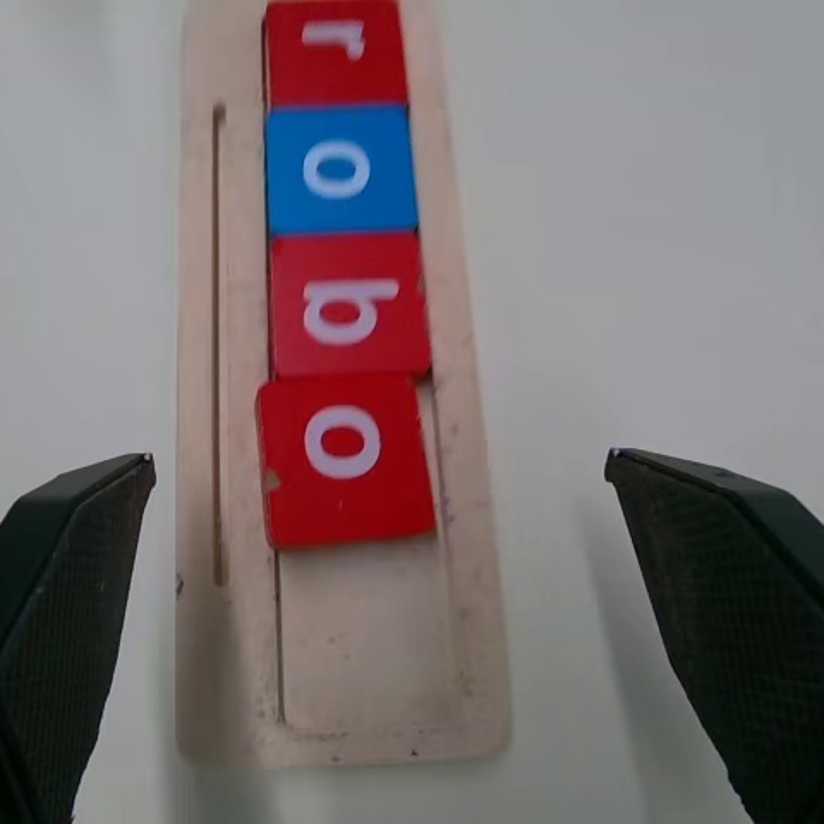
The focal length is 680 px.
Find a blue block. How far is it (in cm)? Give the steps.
Location: (340, 170)
Opposite edges: (266, 173), (410, 167)
Apparent span = sqrt((410 - 266)^2 + (173 - 167)^2) = 144 px
True span: about 3.1 cm
Distance = focal length * true span / apparent span = 680 * 3.1 / 144 = 14.6 cm
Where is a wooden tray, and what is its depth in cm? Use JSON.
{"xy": [359, 653], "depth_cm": 12.1}
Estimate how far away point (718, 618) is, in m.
0.08
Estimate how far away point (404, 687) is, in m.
0.12
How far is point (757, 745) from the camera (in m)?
0.07
